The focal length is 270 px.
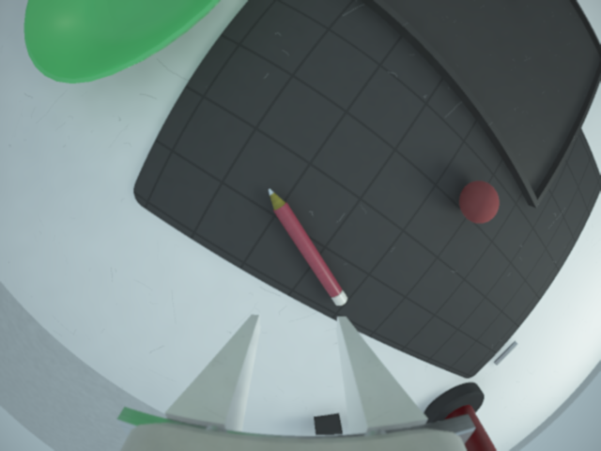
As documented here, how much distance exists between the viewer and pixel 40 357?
1.007m

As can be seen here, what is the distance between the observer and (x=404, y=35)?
153 millimetres

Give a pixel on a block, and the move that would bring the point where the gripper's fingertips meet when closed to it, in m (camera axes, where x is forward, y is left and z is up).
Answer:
(328, 425), offset (0.139, -0.033, -0.185)

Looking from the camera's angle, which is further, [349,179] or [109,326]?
[109,326]

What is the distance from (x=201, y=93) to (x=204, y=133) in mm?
29

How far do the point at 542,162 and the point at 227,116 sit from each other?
0.921ft

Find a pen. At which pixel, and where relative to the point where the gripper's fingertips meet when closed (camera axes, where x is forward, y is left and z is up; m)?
(307, 249), offset (0.075, -0.006, 0.026)

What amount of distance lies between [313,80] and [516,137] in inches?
7.10

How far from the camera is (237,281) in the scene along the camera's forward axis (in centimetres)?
20.9

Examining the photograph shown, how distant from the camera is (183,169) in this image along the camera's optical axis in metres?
0.179

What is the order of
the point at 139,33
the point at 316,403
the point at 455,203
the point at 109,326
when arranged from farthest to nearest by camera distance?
the point at 316,403 > the point at 109,326 > the point at 455,203 > the point at 139,33

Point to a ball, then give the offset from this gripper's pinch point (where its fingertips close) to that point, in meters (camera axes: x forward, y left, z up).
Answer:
[479, 202], offset (0.051, -0.128, 0.059)

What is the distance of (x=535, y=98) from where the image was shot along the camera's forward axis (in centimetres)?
16.6

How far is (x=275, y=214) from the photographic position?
192 millimetres

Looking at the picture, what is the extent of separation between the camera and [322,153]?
0.593ft

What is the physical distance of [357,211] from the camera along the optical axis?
19.4 cm

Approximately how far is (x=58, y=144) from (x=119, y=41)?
0.104 m

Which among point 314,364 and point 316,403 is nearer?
point 314,364

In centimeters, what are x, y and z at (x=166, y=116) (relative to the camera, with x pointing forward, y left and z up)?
(16.8, 9.5, 7.8)

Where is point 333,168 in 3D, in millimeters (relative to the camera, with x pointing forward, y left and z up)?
(184, -23, 39)
